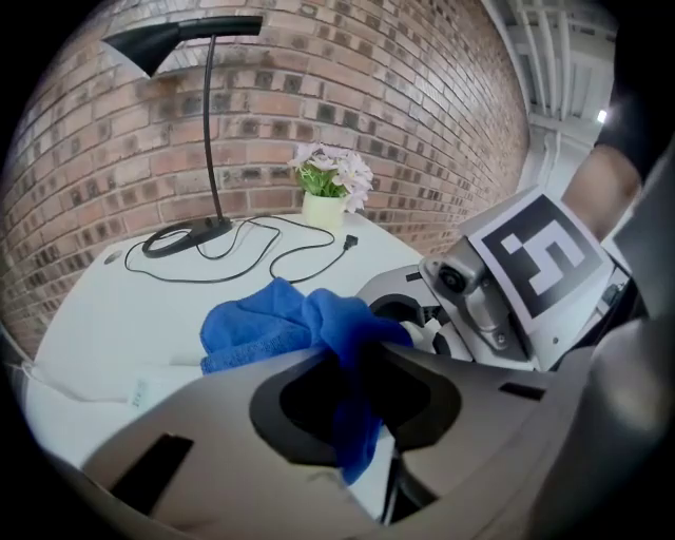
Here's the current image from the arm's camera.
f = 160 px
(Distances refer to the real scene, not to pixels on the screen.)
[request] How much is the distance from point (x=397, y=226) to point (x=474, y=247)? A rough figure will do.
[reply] 682 mm
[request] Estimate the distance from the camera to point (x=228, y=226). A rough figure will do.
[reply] 298 mm
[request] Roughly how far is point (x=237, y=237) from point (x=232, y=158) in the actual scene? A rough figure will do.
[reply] 201 mm
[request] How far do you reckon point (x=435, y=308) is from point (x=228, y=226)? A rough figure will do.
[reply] 403 mm
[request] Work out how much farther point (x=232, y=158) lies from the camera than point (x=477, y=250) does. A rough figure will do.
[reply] 209 mm
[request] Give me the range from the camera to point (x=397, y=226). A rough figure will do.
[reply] 723 mm
